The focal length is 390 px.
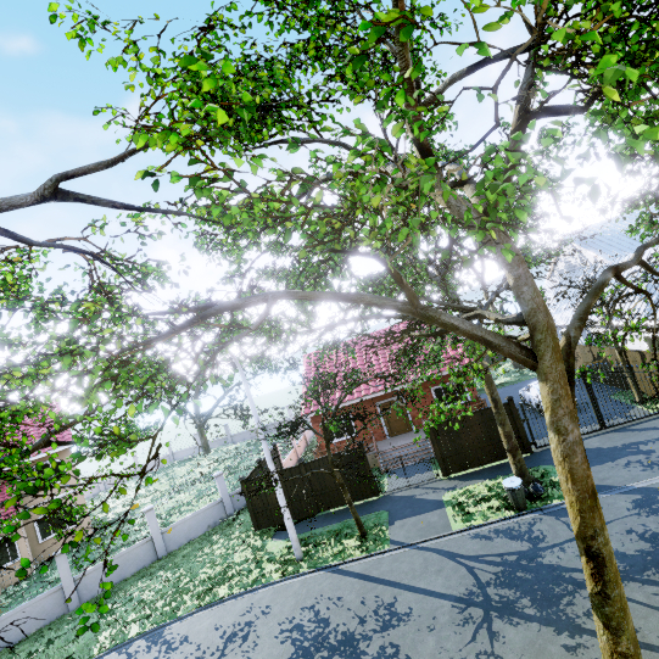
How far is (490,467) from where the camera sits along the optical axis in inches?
677

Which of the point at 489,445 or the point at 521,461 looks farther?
the point at 489,445

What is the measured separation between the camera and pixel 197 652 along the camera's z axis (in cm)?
1222

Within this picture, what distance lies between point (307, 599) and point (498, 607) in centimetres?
600

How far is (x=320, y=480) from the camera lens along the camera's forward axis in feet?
60.5

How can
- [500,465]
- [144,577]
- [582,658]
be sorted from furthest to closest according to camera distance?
[144,577]
[500,465]
[582,658]

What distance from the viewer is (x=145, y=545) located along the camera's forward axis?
65.0 feet

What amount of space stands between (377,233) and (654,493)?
45.1 feet

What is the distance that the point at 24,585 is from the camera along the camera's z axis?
21.9 metres

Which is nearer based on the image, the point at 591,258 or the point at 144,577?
the point at 144,577

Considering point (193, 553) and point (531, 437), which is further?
point (193, 553)

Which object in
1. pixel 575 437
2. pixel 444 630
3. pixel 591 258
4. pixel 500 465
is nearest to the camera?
pixel 575 437

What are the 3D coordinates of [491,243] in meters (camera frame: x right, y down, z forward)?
(2.61, -1.39, 6.11)

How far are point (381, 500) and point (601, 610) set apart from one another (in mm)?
13004

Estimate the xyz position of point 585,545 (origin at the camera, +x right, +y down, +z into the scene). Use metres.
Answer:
(3.57, 2.99, 5.40)

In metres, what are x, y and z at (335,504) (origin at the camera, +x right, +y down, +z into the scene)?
(0.34, 8.08, 18.35)

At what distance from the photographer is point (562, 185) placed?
8.99 feet

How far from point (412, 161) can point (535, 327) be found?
12.3 ft

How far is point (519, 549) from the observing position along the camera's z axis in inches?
455

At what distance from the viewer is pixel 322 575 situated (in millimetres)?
13885

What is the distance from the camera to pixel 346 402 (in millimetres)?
23199

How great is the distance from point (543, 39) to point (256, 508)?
19.6 m

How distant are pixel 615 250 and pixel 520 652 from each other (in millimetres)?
26614
